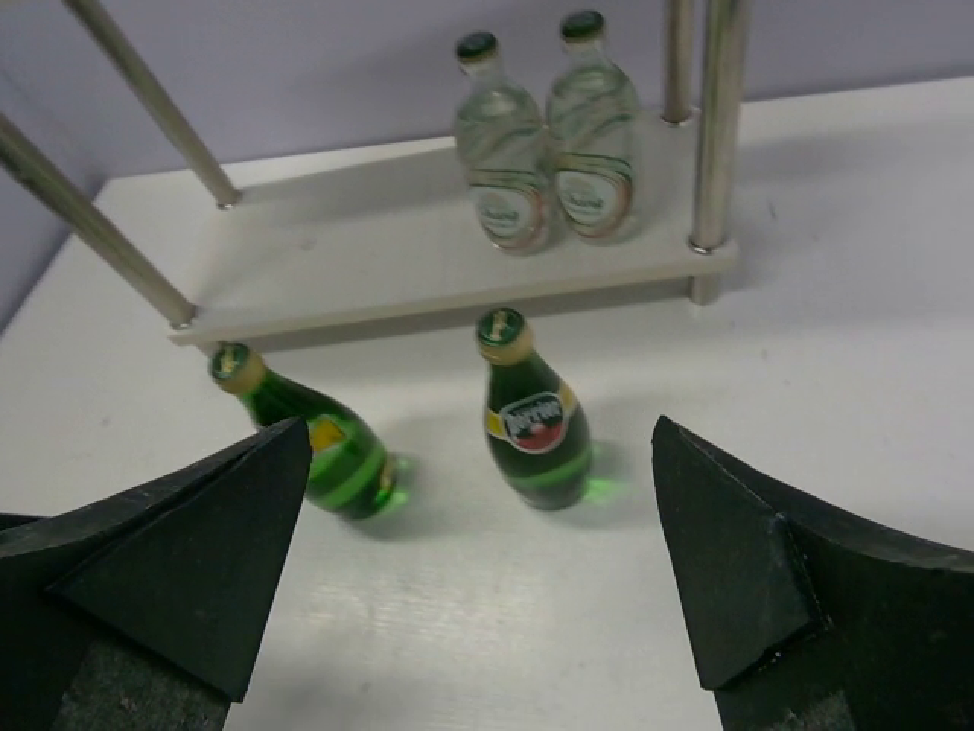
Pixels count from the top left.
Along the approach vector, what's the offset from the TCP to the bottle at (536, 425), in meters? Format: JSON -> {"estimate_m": 0.111}
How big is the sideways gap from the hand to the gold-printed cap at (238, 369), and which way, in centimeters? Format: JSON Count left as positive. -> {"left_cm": 13.9}
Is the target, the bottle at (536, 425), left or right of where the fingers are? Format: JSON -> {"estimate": "right"}
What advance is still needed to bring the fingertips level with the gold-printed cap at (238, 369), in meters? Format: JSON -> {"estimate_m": 0.125}
